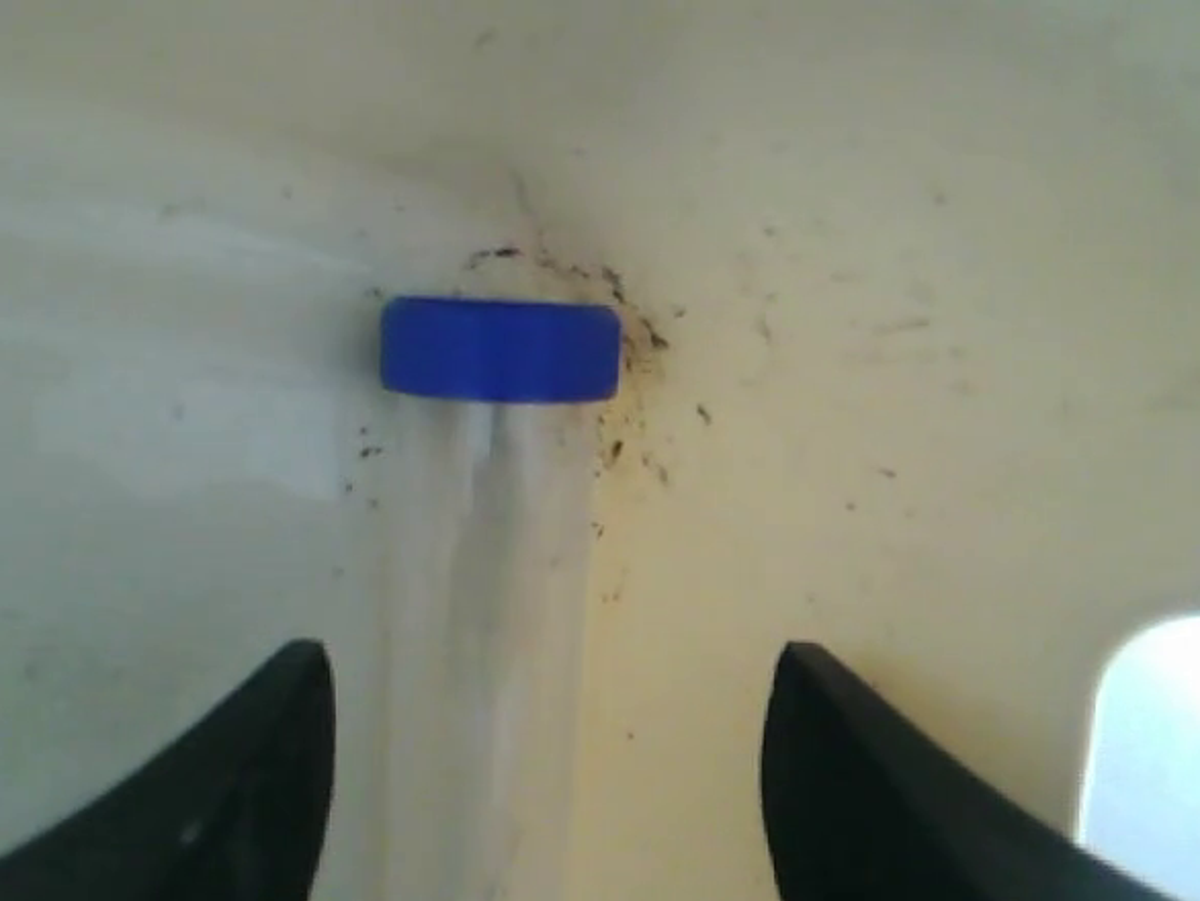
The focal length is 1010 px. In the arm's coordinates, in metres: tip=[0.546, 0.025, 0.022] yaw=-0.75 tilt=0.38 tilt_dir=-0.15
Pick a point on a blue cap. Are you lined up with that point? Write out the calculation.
Blue cap: pixel (449, 347)
Where the gripper would land: (521, 667)
Offset right in the picture ≈ -0.011 m
Offset up in the picture ≈ 0.043 m
Picture right, in the arm's axes = (cos(yaw), sin(yaw)) = (cos(-0.75), sin(-0.75)) = (0.732, -0.682)
Picture up, in the arm's axes = (-sin(yaw), cos(yaw)) = (0.682, 0.732)
Move = offset right · picture right + offset up · picture up = -0.011 · (0.732, -0.682) + 0.043 · (0.682, 0.732) = (0.021, 0.039) m
Goal = tip + move = (0.546, 0.025) + (0.021, 0.039) = (0.567, 0.064) m
Distance to move = √(0.021² + 0.039²) = 0.044 m
Lined up (within 0.02 m)? 0.044 ≥ 0.02, so no
